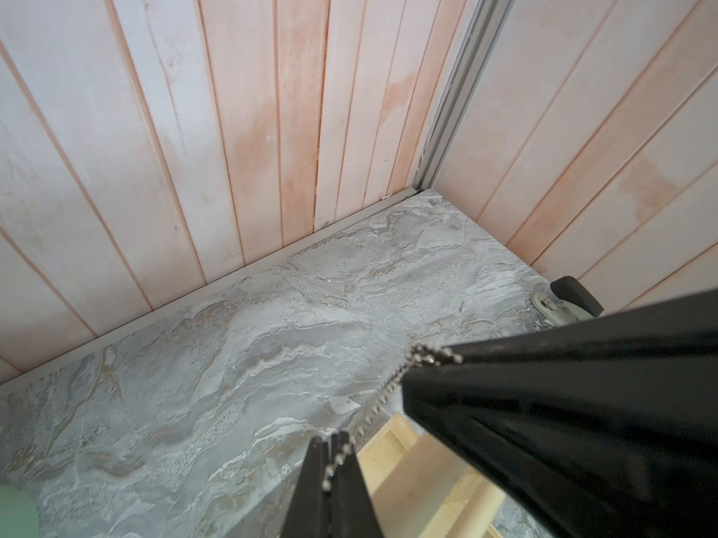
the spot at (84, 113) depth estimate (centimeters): 21.2
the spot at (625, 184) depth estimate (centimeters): 45.8
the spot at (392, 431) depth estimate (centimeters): 31.9
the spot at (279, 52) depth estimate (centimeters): 29.2
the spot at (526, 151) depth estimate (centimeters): 52.2
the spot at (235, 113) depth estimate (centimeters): 29.6
